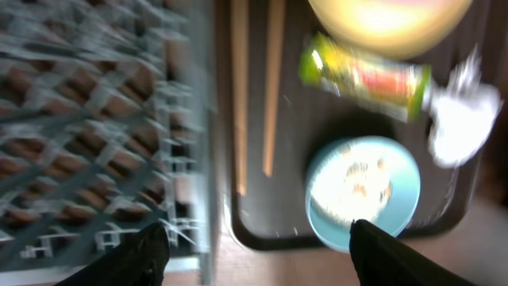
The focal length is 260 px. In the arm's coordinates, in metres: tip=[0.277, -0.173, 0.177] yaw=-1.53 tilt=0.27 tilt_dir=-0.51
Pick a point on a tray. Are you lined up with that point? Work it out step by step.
Tray: at (320, 118)
Going straight down, the gripper lands at: (230, 138)
Error right in the picture ≈ 0.097 m
Error up in the picture ≈ 0.019 m
Picture right, in the arm's axes = (cos(yaw), sin(yaw)) = (cos(-1.53), sin(-1.53)) = (0.041, -0.999)
Picture up, in the arm's axes = (-sin(yaw), cos(yaw)) = (0.999, 0.041)
Move = error right · picture right + error up · picture up = 0.097 · (0.041, -0.999) + 0.019 · (0.999, 0.041) = (0.023, -0.096) m
Goal = tip + move = (0.277, -0.173) + (0.023, -0.096) = (0.300, -0.269) m
Length of the move = √(0.023² + (-0.096)²) = 0.099 m
Lined up (within 0.02 m)? 0.099 ≥ 0.02, so no
